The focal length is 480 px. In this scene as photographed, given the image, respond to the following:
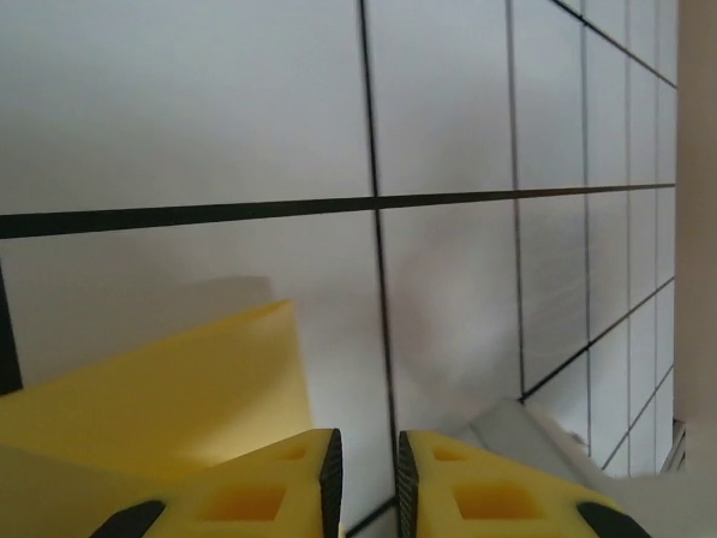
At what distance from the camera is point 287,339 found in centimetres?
12.5

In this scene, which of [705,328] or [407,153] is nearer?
[407,153]

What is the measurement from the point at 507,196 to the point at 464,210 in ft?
0.130

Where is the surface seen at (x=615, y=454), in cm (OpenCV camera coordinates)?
(20.2, 14.6, 36.5)

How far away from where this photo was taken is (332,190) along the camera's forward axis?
0.136 meters

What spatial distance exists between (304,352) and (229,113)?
64mm

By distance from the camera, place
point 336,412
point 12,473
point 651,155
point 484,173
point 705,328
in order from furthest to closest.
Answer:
1. point 705,328
2. point 651,155
3. point 484,173
4. point 336,412
5. point 12,473

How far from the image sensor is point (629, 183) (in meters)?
0.371

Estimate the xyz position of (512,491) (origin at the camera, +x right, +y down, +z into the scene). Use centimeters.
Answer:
(2.3, 3.3, 7.0)

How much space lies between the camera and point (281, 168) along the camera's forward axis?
12.3 cm

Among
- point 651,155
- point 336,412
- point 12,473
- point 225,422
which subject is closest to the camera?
point 12,473

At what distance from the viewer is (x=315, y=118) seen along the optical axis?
0.130m

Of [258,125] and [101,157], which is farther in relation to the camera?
[258,125]

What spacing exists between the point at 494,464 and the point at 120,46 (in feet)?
0.338

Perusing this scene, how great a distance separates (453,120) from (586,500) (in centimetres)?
14.7

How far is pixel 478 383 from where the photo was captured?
20.1cm

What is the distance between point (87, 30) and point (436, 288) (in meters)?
0.128

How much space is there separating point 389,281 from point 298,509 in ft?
0.324

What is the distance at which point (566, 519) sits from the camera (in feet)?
0.194

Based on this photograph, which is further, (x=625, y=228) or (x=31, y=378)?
(x=625, y=228)

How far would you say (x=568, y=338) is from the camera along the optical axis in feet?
0.916

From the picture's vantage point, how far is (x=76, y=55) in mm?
88

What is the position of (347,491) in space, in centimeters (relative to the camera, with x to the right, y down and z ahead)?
(-0.3, 6.8, 14.3)
